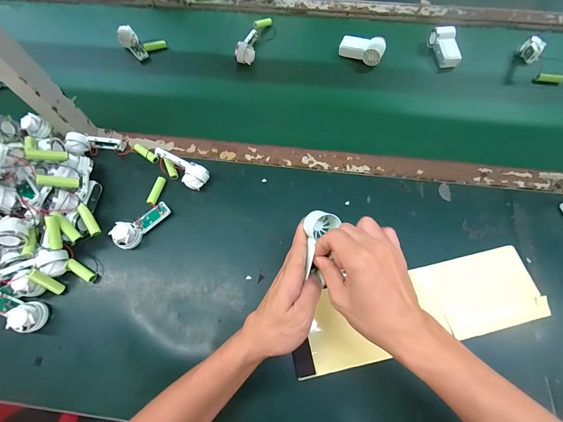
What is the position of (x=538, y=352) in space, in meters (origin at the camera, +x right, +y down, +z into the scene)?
(0.357, 0.196, 0.382)

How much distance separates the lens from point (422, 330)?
24.9cm

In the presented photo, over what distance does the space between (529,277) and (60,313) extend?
2.343ft

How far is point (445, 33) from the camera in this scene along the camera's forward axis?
596 millimetres

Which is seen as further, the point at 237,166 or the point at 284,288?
the point at 237,166

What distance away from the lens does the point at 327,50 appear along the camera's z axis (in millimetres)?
630

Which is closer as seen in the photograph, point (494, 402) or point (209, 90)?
point (494, 402)

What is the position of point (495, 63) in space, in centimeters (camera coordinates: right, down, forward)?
(47.9, -32.9, 61.7)

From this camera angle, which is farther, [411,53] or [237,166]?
[411,53]

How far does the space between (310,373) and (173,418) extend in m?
0.17

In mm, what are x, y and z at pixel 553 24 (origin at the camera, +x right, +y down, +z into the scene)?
(648, -443, 655)

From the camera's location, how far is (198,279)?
1.394 feet

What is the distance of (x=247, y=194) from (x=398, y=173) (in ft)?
0.88

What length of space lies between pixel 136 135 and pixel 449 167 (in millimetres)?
594

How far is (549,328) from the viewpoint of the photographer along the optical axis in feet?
1.29

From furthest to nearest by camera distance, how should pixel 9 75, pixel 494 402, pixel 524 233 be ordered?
pixel 524 233, pixel 9 75, pixel 494 402

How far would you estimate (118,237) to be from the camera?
42.5 cm

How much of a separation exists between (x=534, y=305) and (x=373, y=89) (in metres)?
0.50

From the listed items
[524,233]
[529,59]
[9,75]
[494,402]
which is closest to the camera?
[494,402]

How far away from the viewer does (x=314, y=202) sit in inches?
18.49

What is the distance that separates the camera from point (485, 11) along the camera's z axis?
26.30 inches

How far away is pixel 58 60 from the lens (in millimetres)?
543

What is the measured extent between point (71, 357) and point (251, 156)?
413mm
